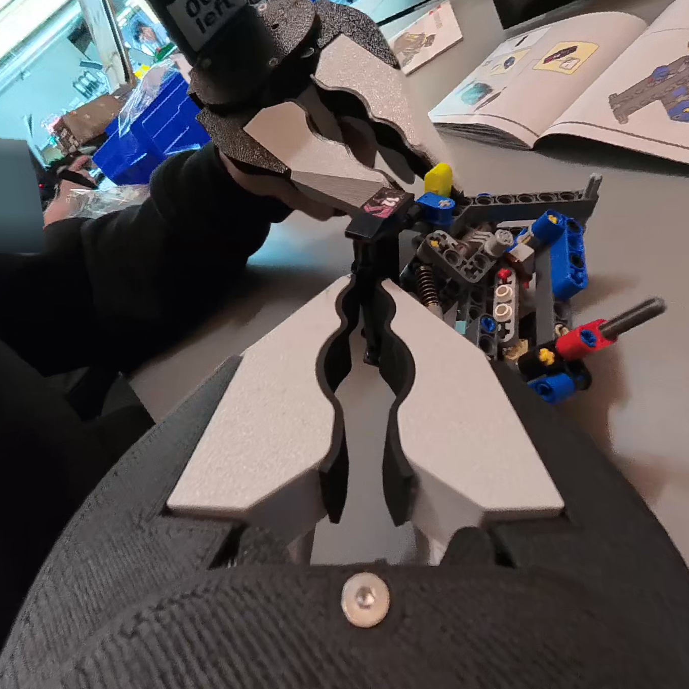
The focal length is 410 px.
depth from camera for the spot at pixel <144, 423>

Roughly 13.3 in.

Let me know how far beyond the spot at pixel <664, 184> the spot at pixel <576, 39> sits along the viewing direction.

About 2.7 in.

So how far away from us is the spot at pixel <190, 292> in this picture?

Looks like 13.6 in.

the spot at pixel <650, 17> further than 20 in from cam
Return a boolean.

False

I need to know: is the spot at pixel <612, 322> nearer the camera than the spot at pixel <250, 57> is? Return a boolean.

True

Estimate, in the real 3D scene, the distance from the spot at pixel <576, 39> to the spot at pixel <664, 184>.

It comes to 5.6 in.

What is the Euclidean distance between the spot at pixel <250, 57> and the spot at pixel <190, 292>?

About 7.8 in, straight-line.

